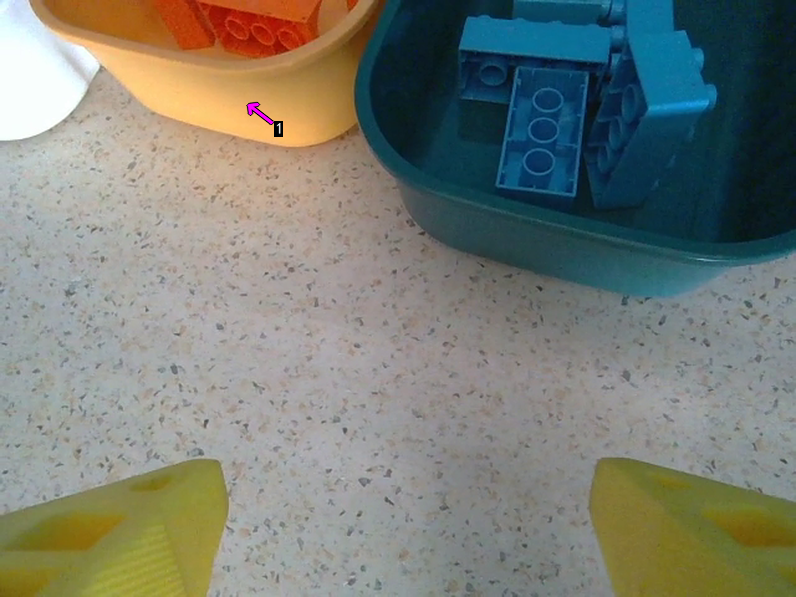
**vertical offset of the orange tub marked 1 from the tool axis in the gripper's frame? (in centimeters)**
up 5.7

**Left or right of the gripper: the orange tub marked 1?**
left

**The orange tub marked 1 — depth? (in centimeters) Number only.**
19.9

